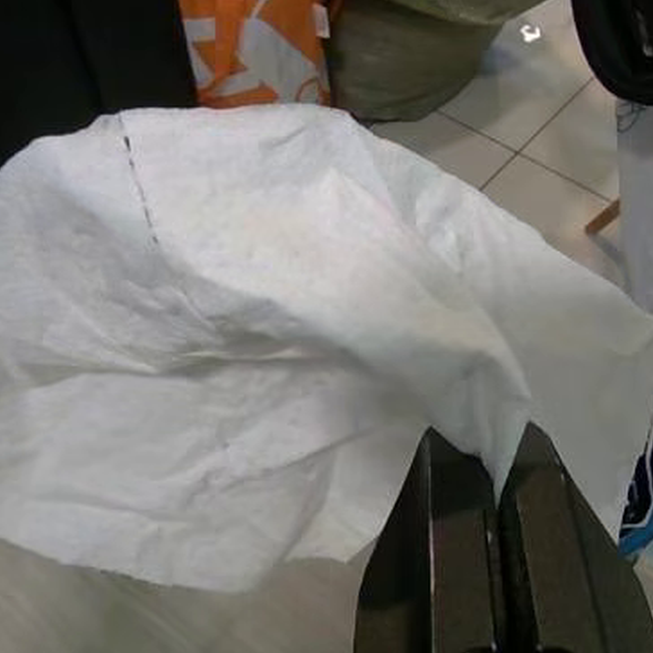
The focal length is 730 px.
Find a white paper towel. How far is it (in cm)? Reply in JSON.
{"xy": [210, 318], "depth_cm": 11.4}
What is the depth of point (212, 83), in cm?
102.6
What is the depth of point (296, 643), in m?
0.771
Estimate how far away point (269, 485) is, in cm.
12.5
